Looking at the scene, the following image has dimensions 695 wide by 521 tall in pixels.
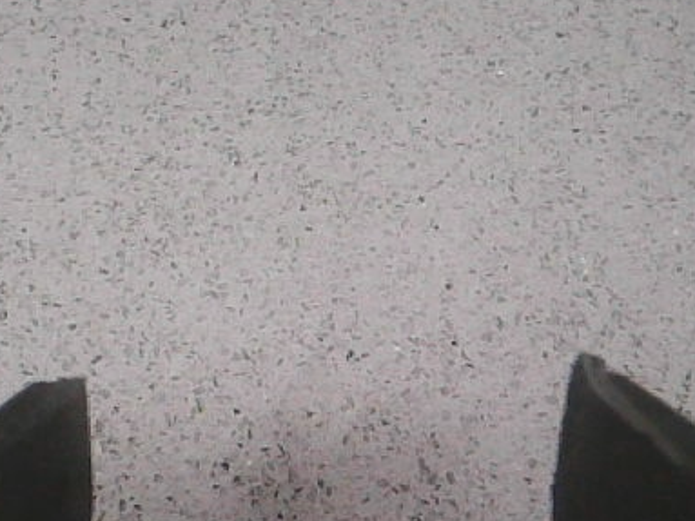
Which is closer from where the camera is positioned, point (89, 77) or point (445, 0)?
point (89, 77)

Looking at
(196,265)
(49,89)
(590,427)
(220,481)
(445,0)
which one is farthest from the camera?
(445,0)

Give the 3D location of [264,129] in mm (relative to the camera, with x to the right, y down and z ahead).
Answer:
(-29, -46, 310)

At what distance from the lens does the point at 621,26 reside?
346 mm

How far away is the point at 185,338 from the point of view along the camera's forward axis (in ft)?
0.904

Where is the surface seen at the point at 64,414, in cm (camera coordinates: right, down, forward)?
(-3.4, 1.8, 10.6)

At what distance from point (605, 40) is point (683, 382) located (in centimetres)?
13.5

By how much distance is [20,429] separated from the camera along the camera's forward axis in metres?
0.097

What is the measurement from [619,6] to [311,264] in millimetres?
167

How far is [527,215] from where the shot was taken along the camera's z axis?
1.005 ft

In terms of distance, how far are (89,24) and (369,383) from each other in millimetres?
167

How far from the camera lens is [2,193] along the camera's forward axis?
0.953 feet

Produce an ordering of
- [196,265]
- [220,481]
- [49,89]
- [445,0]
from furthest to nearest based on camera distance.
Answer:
[445,0] > [49,89] > [196,265] > [220,481]

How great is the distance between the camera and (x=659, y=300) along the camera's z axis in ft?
0.975

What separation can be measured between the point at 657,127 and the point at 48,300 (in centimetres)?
22.1

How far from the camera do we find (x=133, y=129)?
30.5 centimetres

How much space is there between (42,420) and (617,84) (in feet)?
0.928

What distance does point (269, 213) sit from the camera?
29.7 cm

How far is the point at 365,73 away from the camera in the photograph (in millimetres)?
325

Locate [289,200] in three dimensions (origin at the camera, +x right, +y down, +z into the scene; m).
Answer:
(-0.020, -0.020, 0.299)

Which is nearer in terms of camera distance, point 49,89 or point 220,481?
point 220,481

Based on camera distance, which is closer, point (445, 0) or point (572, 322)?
point (572, 322)

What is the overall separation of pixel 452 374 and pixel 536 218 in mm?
65
